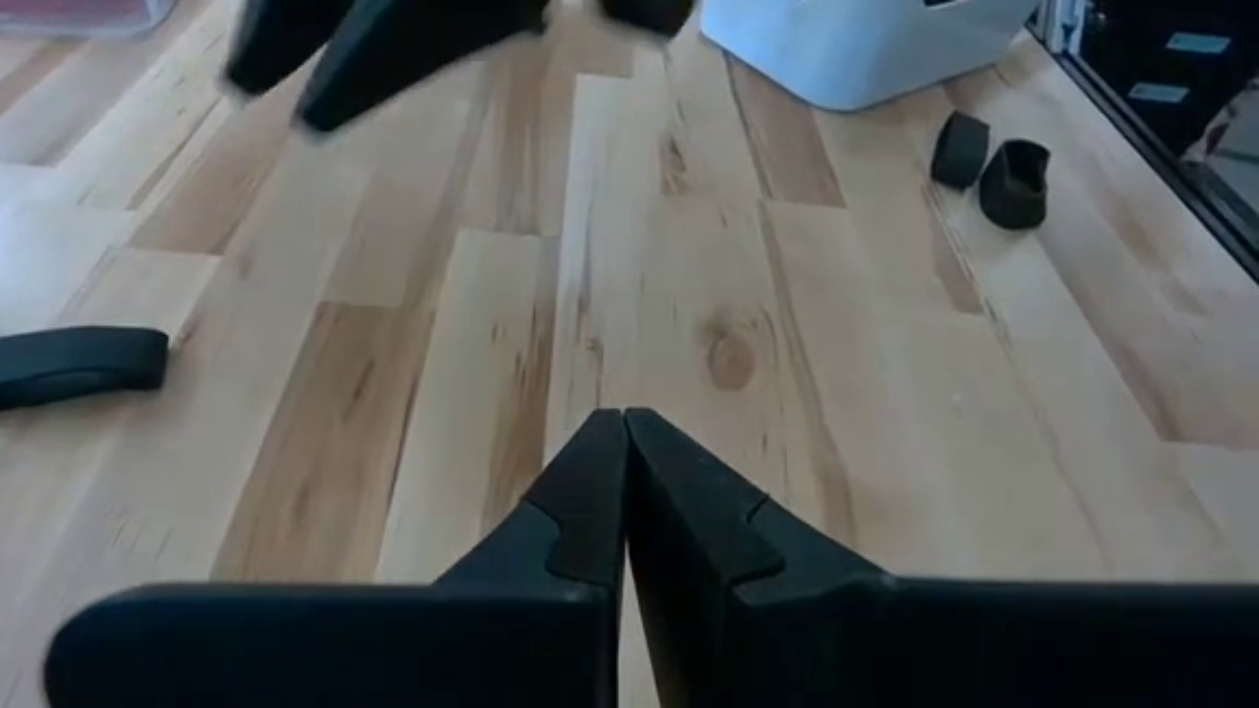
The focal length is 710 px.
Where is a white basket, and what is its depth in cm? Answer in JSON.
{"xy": [853, 44], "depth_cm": 36.0}
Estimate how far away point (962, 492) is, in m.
0.23
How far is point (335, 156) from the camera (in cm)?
32.5
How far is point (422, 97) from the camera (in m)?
0.37
